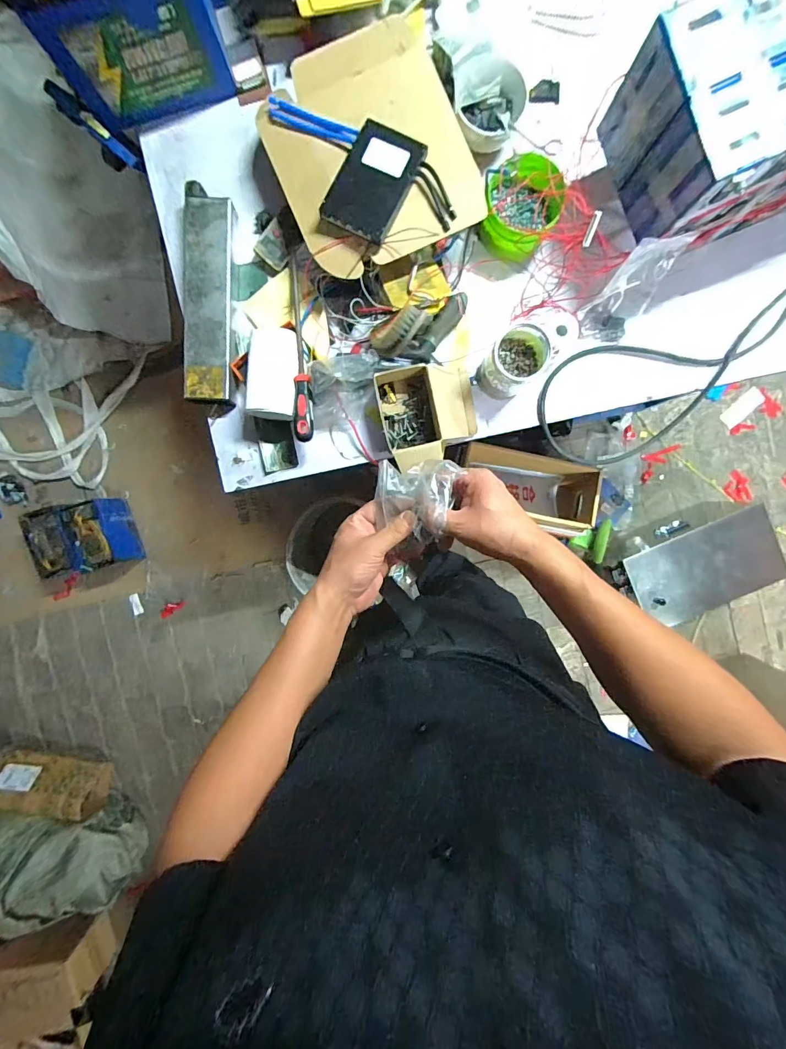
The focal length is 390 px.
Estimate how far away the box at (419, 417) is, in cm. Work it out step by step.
Endpoints: (418, 364), (436, 459)
Actual size ~ 16.2 cm
Apparent size = sqrt((436 - 418)**2 + (459 - 364)**2) = 97 px
Distance = focal length * actual size / apparent size = 390 * 16.2 / 97 = 65.1 cm
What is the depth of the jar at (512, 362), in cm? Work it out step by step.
Endpoints: (482, 391), (543, 332)
Actual size ~ 13.6 cm
Apparent size = sqrt((543 - 482)**2 + (391 - 332)**2) = 85 px
Distance = focal length * actual size / apparent size = 390 * 13.6 / 85 = 62.4 cm
